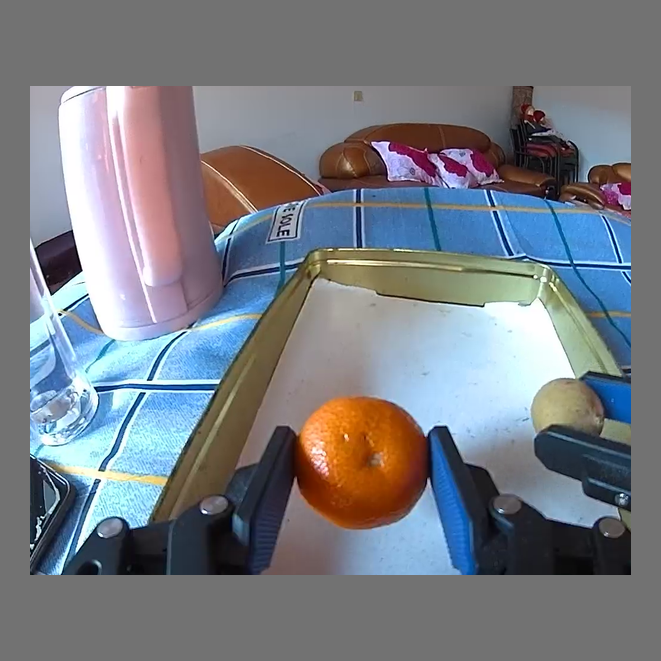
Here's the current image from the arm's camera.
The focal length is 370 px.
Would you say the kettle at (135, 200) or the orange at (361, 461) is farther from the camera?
kettle

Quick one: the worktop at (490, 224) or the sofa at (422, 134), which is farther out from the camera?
sofa

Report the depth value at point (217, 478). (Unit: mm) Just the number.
148

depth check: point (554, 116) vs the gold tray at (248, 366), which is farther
point (554, 116)

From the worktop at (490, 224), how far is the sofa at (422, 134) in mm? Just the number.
2759

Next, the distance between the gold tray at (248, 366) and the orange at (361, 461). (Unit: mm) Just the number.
100

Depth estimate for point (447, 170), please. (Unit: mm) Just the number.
2312

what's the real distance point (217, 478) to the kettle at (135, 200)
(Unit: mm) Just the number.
168

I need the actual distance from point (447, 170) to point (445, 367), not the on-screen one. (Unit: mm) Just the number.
2509

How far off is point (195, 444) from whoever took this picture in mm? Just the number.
132

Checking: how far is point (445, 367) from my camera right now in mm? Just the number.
222

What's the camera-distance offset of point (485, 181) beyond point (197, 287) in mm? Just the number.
2215

